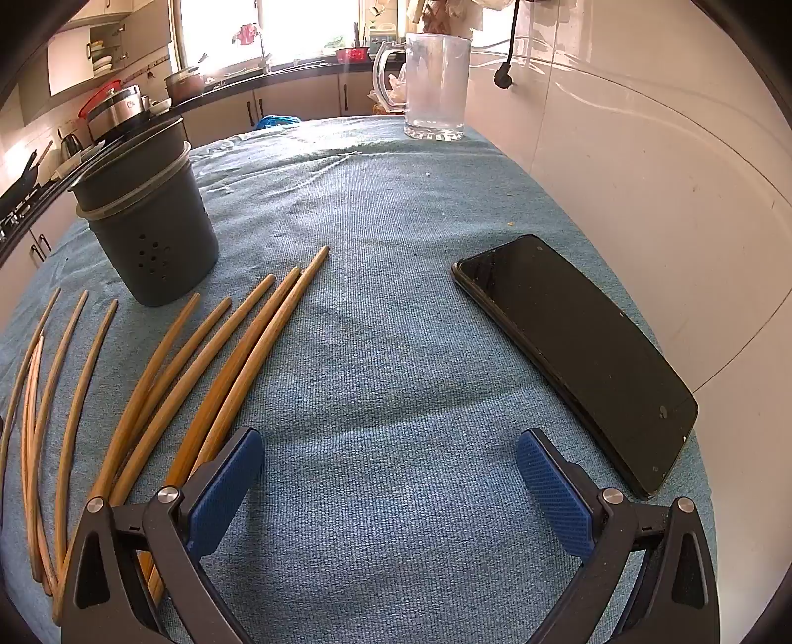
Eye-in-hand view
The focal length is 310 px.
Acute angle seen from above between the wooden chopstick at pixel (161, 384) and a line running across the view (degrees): 70
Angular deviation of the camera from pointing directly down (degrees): 39
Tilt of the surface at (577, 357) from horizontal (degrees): 3
